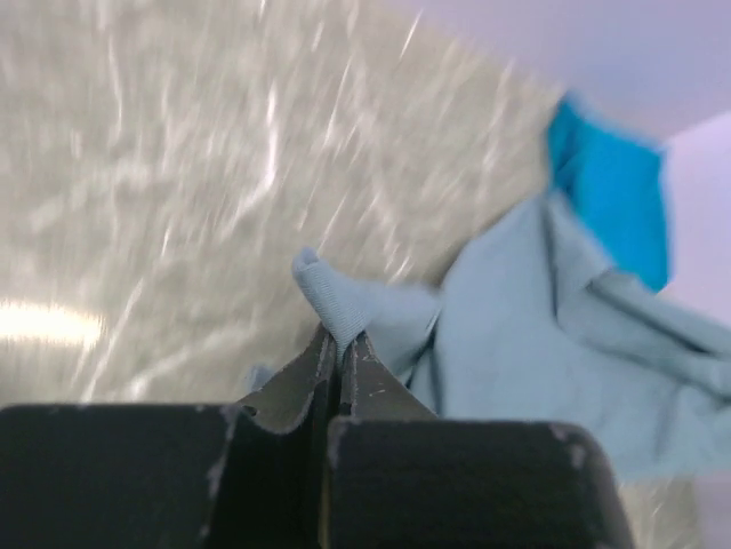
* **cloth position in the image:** 326,292
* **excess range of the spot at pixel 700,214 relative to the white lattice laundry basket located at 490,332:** No white lattice laundry basket visible
